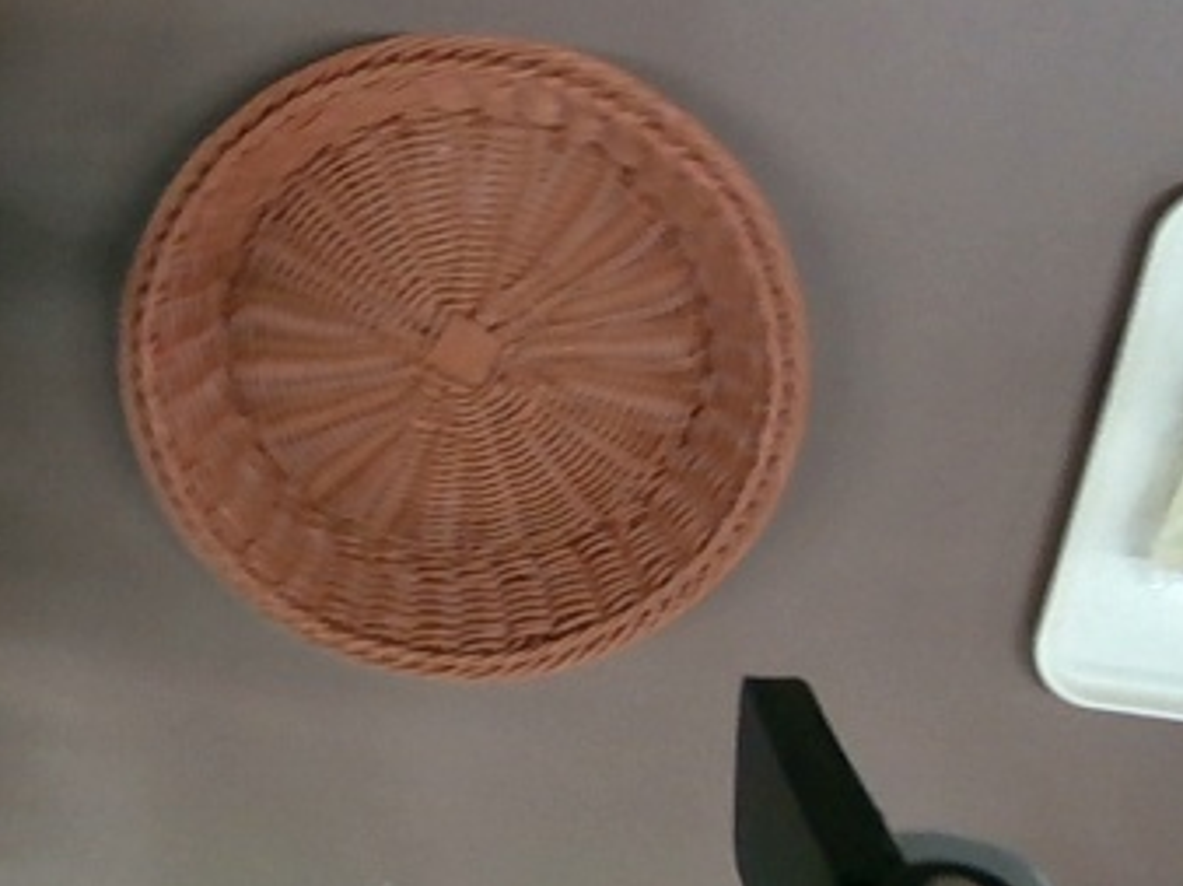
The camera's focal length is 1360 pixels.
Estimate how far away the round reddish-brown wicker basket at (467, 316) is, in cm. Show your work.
True size: about 29.1 cm
Edges: (124, 358), (806, 358)
Size in the image = 806 - 124 = 682 px
Depth = focal length * true size / size in the image = 1360 * 29.1 / 682 = 58.0 cm
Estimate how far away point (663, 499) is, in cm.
62.0
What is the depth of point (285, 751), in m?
0.705
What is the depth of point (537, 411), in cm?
62.4
